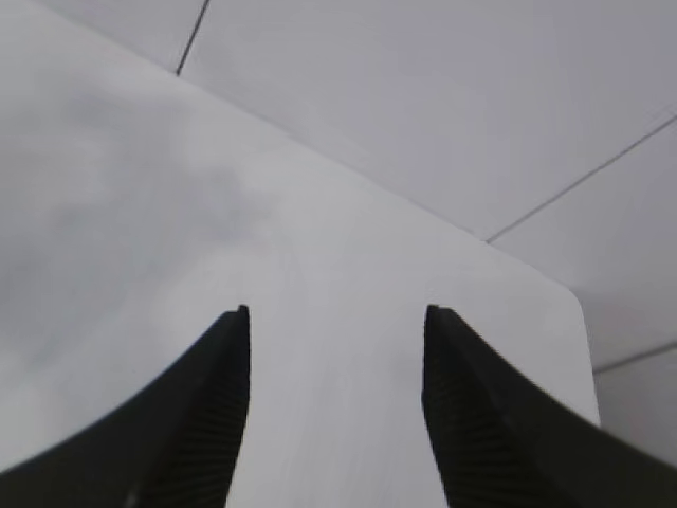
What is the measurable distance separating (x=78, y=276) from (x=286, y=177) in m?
0.226

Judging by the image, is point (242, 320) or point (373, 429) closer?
point (242, 320)

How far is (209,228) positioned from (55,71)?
0.205m

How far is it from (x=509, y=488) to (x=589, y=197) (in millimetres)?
531

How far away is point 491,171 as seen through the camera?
54.3 cm

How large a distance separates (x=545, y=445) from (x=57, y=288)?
1.242 feet

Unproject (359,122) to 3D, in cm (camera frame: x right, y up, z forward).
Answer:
(1.9, 11.5, 52.9)

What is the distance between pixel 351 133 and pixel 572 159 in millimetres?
220

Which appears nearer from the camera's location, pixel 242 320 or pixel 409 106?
pixel 242 320

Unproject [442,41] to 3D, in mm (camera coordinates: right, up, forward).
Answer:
(88, 166, 449)

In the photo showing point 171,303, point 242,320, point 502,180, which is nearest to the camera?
point 242,320

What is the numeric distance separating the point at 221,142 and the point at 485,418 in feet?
1.585

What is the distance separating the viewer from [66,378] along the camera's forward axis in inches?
13.46

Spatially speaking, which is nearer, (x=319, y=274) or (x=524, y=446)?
(x=524, y=446)

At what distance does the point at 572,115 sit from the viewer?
475 millimetres

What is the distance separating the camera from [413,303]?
0.531 metres

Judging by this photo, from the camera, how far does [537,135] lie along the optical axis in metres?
0.499

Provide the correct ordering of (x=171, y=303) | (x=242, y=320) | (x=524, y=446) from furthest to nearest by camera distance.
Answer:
(x=171, y=303) > (x=242, y=320) > (x=524, y=446)

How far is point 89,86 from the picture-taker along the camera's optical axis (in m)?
0.489

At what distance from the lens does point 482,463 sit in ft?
0.270

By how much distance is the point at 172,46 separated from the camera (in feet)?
1.634

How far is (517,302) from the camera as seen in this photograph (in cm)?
61.1

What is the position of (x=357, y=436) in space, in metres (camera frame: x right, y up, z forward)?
(0.013, -0.163, 0.421)
